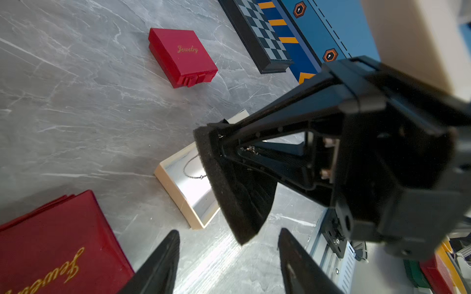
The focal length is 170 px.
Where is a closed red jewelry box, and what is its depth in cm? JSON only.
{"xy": [182, 56], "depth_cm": 26.3}
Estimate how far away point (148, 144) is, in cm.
21.8
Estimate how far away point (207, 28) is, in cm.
40.3
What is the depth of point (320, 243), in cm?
33.6
